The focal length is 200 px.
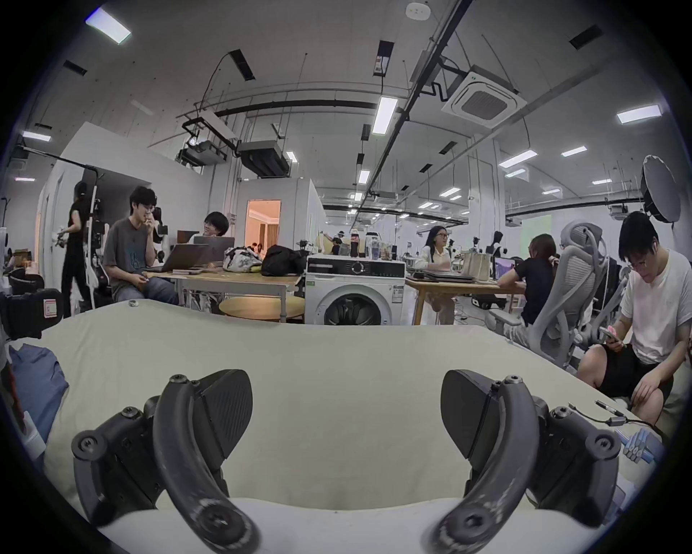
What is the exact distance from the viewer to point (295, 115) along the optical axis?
15.495 feet

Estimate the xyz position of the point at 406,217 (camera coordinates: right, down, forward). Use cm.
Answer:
(241.1, -238.9, 778.0)

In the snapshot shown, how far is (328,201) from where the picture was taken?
7.85 metres

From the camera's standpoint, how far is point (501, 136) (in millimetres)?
4109

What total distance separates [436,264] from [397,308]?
92.9 cm

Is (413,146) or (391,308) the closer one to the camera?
(391,308)

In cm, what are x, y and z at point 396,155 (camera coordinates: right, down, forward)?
(195.5, -471.5, 691.3)

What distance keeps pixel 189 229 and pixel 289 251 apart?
16.925 feet

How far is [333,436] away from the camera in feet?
0.93

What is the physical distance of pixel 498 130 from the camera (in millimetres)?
3094

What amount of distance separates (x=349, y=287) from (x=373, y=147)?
23.474 ft

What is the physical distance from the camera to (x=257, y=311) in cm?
137.0

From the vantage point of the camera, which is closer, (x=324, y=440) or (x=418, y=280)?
(x=324, y=440)

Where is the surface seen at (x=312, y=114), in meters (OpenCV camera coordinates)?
(-0.992, -4.798, 4.778)

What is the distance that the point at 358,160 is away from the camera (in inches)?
275.30

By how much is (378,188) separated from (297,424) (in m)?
8.83

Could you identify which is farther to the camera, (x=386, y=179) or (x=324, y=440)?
(x=386, y=179)

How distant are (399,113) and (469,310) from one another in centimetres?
409.1

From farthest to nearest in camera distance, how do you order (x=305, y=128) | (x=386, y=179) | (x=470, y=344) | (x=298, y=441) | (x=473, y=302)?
(x=386, y=179) → (x=305, y=128) → (x=473, y=302) → (x=470, y=344) → (x=298, y=441)

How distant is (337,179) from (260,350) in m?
8.22

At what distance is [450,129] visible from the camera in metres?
4.85

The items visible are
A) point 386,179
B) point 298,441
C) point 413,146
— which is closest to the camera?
point 298,441

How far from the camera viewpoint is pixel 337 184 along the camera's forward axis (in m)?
7.74
